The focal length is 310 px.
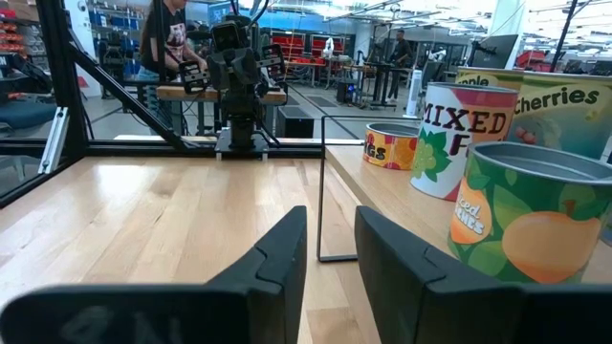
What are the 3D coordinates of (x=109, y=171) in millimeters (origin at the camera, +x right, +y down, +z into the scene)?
(-392, 0, 615)

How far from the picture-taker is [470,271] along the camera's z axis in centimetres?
6.2

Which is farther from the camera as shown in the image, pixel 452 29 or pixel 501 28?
pixel 452 29

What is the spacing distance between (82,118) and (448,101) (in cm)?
74.3

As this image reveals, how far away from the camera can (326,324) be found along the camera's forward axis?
29.9cm

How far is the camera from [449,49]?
193.54 inches

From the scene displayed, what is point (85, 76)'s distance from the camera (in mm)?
671

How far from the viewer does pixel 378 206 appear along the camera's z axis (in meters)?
0.220

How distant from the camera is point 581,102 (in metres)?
0.220

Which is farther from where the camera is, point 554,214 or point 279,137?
point 279,137

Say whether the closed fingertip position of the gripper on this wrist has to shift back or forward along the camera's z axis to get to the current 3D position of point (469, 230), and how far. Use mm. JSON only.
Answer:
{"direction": "forward", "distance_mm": 48}

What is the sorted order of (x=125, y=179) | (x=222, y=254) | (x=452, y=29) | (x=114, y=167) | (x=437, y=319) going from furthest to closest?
(x=452, y=29) → (x=114, y=167) → (x=125, y=179) → (x=222, y=254) → (x=437, y=319)

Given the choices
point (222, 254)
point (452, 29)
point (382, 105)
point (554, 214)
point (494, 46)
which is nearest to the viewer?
point (554, 214)

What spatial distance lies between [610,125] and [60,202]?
26.43 inches

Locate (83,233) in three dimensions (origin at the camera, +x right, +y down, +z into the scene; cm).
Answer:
(-29.8, 8.4, 41.2)

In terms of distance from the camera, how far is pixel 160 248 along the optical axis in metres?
0.394

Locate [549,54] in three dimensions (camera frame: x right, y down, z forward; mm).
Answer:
(2990, -1429, 3755)

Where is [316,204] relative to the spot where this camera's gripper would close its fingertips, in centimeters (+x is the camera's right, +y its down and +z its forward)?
(0.8, 3.9, 42.9)

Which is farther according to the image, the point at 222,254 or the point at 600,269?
the point at 222,254

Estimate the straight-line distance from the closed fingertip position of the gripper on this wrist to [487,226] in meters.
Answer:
0.087

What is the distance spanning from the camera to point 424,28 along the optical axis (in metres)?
5.005

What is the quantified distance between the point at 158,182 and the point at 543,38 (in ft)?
15.825

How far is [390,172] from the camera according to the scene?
29.2cm

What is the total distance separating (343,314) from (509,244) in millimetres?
211

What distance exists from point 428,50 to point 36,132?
5.196m

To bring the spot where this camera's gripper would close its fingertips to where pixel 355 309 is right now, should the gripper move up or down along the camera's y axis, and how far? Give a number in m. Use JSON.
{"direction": "down", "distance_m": 0.124}

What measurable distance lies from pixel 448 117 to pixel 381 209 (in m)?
0.084
